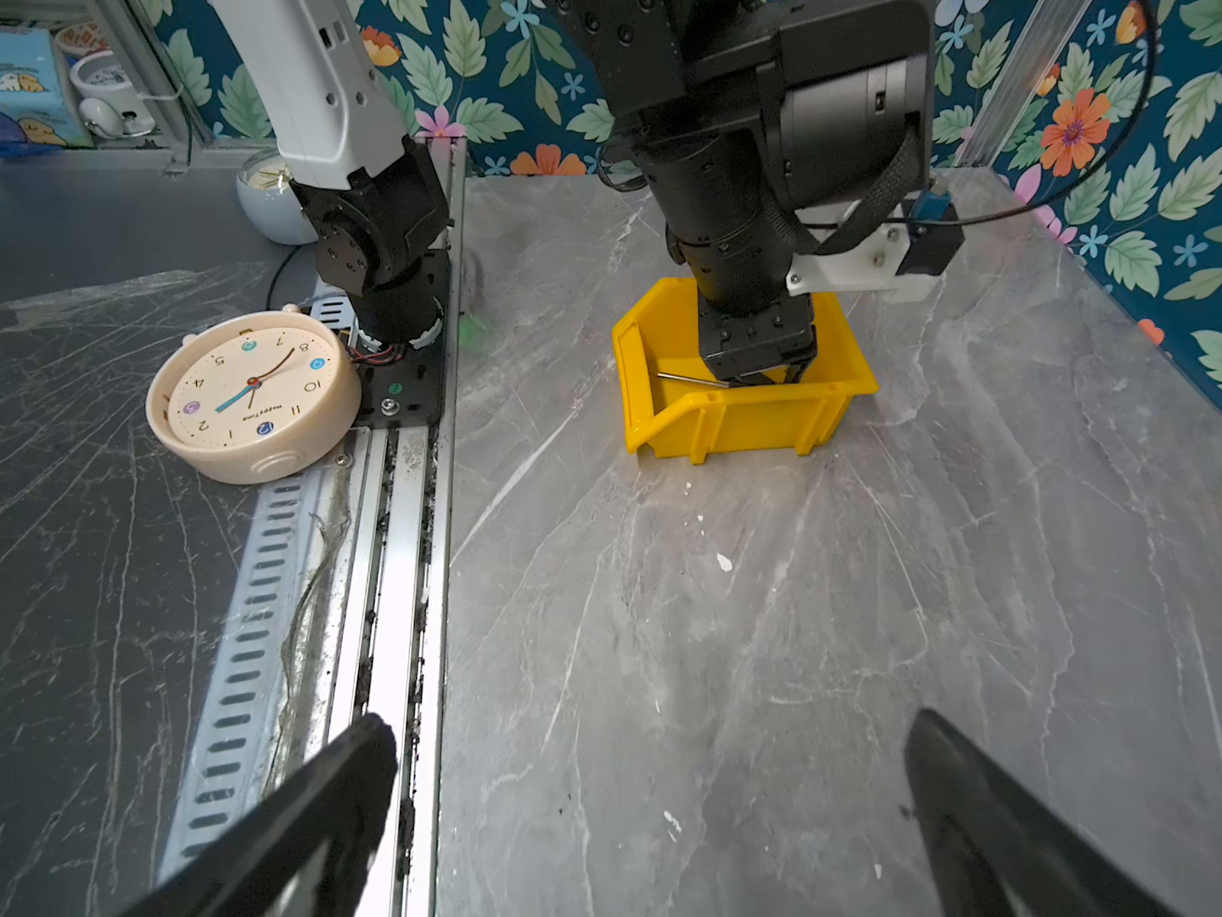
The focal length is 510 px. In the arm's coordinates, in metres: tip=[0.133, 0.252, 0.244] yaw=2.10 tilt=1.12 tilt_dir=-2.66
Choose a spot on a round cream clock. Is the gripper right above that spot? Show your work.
Round cream clock: pixel (257, 390)
Going straight down, the gripper lands at: (593, 818)
Offset right in the image ≈ -0.257 m
Offset up in the image ≈ 0.242 m
Image right, in the arm's axes = (cos(yaw), sin(yaw)) = (cos(2.10), sin(2.10)) = (-0.505, 0.863)
Image up, in the arm's axes = (-sin(yaw), cos(yaw)) = (-0.863, -0.505)
Move = offset right · image right + offset up · image up = -0.257 · (-0.505, 0.863) + 0.242 · (-0.863, -0.505) = (-0.079, -0.344) m
Target = tip + move = (0.133, 0.252) + (-0.079, -0.344) = (0.054, -0.092) m
Length of the move = √((-0.079)² + (-0.344)²) = 0.353 m
Lined up (within 0.02 m)? 0.353 ≥ 0.02, so no
